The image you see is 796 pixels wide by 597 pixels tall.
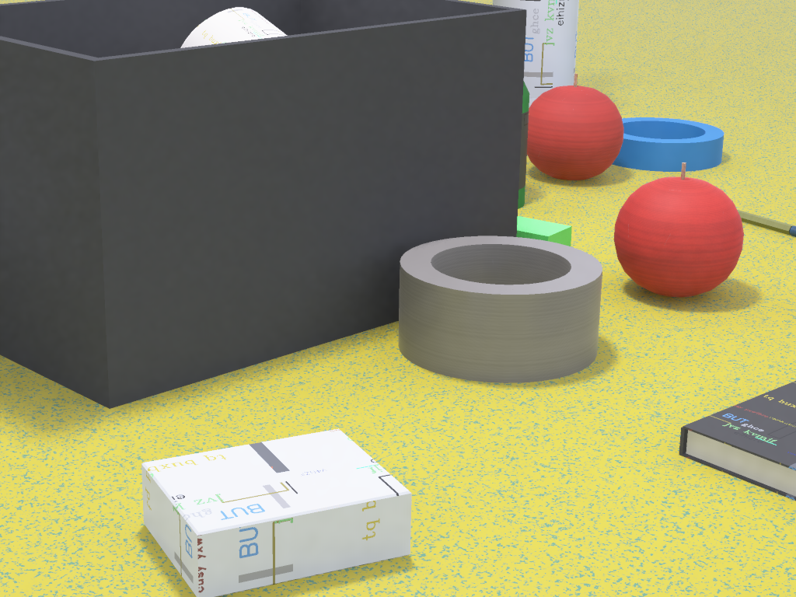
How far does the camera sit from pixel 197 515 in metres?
0.565

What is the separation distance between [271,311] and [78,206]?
12.7 centimetres

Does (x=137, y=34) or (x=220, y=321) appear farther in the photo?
(x=137, y=34)

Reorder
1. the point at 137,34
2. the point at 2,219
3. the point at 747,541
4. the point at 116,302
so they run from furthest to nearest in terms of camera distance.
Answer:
the point at 137,34 → the point at 2,219 → the point at 116,302 → the point at 747,541

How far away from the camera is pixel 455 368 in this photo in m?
0.783

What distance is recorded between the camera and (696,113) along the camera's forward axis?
147.9 centimetres

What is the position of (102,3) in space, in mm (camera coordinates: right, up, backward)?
(-177, 177, -905)

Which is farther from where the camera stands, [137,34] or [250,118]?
[137,34]

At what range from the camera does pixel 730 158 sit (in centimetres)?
129.3

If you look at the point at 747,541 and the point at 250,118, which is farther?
the point at 250,118

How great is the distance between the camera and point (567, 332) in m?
0.781

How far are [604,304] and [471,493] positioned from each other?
0.281 m

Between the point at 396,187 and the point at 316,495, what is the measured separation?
0.966 feet

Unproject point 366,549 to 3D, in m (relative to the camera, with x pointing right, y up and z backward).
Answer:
(-0.012, -0.098, -0.587)

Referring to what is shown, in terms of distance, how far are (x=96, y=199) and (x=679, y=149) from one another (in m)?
0.651

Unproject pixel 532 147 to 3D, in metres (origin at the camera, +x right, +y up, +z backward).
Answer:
(0.105, 0.119, -1.184)

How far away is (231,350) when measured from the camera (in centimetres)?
78.3

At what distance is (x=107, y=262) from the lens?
71.4cm

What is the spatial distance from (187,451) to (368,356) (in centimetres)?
15.2

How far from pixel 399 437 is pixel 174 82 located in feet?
0.655

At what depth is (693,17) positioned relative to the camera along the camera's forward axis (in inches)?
85.31

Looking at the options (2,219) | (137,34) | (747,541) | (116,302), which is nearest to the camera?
(747,541)

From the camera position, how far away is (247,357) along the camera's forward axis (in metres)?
0.792
